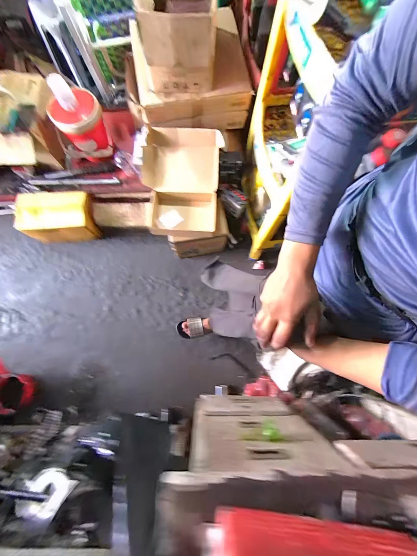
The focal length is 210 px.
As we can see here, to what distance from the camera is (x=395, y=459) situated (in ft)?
1.672

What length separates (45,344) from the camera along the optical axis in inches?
44.72

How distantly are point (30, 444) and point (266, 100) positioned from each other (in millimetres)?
1761

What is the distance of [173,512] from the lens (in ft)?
1.260

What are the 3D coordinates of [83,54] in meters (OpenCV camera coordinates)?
(-0.665, -1.193, 1.114)

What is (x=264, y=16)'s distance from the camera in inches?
31.28

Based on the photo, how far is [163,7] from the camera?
0.811 metres

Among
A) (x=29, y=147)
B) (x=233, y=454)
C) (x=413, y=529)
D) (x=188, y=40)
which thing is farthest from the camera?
(x=29, y=147)

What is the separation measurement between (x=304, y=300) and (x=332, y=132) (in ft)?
0.737

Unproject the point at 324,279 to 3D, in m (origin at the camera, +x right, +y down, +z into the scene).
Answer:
(0.236, 0.002, 0.425)

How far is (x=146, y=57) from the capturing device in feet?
2.343

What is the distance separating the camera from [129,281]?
1.274m

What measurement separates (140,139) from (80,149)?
1.091 feet

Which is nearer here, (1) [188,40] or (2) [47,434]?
(1) [188,40]

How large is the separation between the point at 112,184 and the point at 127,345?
94.6cm

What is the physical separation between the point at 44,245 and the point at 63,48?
1.129 metres

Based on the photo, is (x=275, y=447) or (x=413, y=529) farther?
(x=275, y=447)

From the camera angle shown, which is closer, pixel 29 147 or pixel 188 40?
pixel 188 40

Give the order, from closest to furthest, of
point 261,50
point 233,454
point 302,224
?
point 302,224 < point 233,454 < point 261,50

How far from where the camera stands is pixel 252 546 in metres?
0.281

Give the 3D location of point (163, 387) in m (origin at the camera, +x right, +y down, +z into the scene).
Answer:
(-0.254, 0.613, 1.171)

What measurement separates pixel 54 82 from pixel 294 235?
1.296 metres

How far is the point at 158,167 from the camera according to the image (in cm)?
100.3
